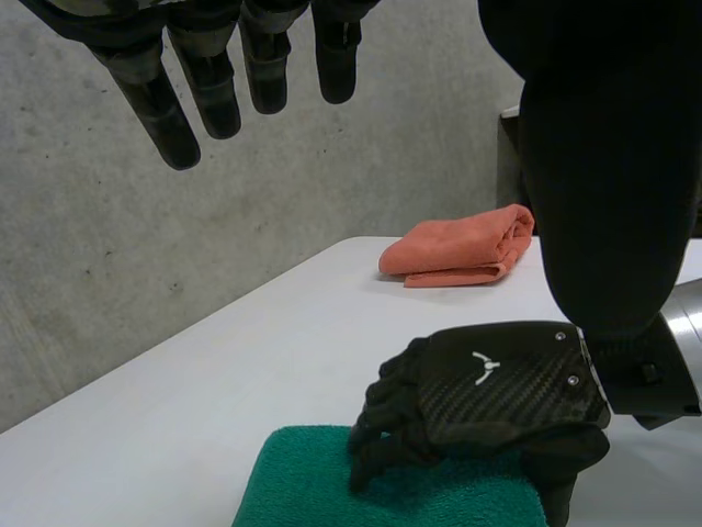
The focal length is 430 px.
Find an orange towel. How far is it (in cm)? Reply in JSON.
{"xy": [468, 251], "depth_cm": 60.7}
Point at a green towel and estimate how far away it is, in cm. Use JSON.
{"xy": [298, 483], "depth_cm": 28.4}
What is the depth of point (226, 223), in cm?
79.4
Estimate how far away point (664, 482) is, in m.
0.288
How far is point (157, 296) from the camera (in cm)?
70.6
